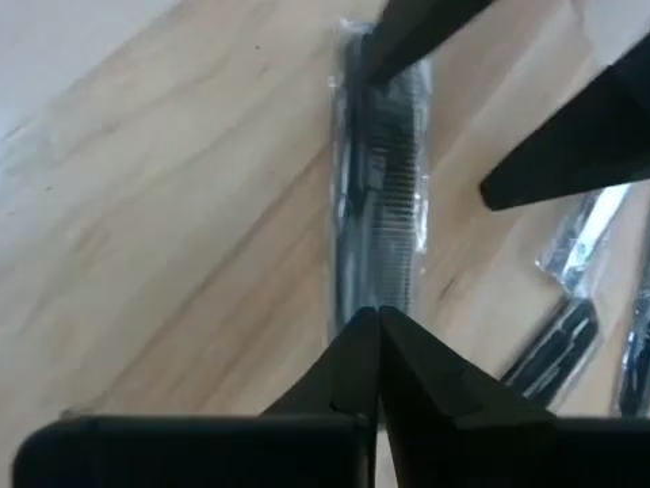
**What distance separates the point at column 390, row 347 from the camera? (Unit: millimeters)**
Its depth is about 83 mm.

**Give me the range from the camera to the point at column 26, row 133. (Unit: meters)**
0.099 m, roughly.

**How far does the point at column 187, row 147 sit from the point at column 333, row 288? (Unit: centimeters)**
5.8 cm

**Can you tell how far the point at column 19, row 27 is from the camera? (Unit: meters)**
0.099 m from the camera.

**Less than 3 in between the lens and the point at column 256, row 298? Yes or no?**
No

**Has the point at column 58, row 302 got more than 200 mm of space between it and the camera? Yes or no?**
No

